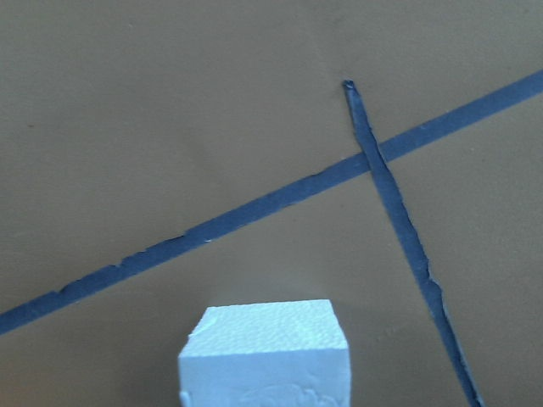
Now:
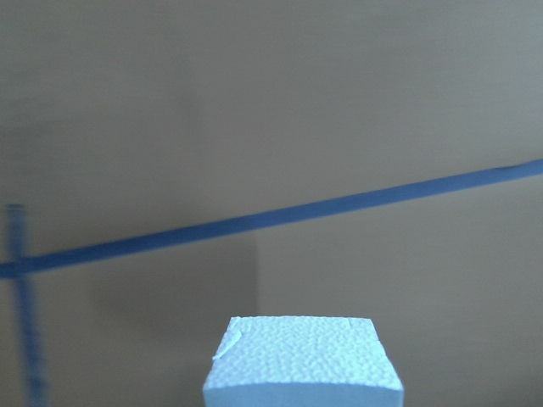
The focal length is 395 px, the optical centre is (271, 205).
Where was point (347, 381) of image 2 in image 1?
moved
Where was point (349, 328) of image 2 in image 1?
moved
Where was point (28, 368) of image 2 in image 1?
[421, 275]
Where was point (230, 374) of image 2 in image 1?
moved
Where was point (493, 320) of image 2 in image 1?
out of view
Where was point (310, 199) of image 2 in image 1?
out of view
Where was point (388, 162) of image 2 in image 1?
out of view
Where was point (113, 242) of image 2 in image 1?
[492, 99]
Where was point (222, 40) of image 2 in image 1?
out of view
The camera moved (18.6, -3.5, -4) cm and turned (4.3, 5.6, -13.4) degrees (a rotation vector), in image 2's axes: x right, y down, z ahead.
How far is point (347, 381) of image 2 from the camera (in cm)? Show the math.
Match in image 1: it moved, so can't triangulate
Estimated depth ≈ 12.6 cm
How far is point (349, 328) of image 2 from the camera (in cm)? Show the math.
Match in image 1: it moved, so can't triangulate
Estimated depth ≈ 15.9 cm
